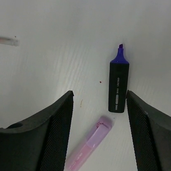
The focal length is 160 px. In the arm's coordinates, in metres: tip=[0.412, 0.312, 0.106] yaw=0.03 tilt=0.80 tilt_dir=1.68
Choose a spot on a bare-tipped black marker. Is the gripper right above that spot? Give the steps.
Bare-tipped black marker: pixel (118, 86)
Spot straight below the gripper: (105, 81)
Gap right in the image ≈ 0.020 m
Gap up in the image ≈ -0.005 m
Image right, in the arm's axes = (cos(yaw), sin(yaw)) = (cos(0.03), sin(0.03)) = (1.000, 0.030)
Image up, in the arm's axes = (-sin(yaw), cos(yaw)) = (-0.030, 1.000)
Move = gap right × image right + gap up × image up = 0.020 × (1.000, 0.030) + (-0.005) × (-0.030, 1.000) = (0.020, -0.004) m
New position = tip + move = (0.412, 0.312) + (0.020, -0.004) = (0.432, 0.308) m
Length of the move = √(0.020² + (-0.004)²) = 0.02040 m
Lined up (within 0.02 m)? 0.02040 ≥ 0.02, so no
